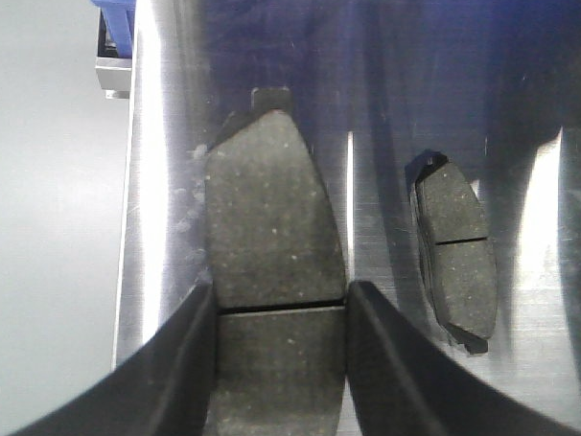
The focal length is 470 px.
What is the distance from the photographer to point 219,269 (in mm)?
120

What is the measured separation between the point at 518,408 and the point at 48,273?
1.110m

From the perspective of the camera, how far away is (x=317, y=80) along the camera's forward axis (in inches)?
12.26

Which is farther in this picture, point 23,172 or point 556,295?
point 23,172

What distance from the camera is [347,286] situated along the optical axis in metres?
0.122

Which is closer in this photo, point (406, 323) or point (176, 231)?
point (406, 323)

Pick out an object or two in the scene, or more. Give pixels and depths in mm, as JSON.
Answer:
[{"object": "shiny steel table", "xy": [370, 103], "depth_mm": 309}]

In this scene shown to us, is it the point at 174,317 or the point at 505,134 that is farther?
the point at 505,134

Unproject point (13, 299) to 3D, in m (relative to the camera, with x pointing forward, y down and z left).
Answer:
(1.033, 0.176, 0.597)

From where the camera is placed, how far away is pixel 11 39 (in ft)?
3.729

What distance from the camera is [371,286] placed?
11.7cm

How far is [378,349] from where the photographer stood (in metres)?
0.092

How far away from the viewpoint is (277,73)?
31.2 cm

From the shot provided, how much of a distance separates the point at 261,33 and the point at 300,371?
260 millimetres

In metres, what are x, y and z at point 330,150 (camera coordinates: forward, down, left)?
(0.299, -0.042, -0.025)

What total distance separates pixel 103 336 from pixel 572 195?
3.153ft

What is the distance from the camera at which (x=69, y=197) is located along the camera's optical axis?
3.439 feet

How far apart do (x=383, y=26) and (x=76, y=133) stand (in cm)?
91.1
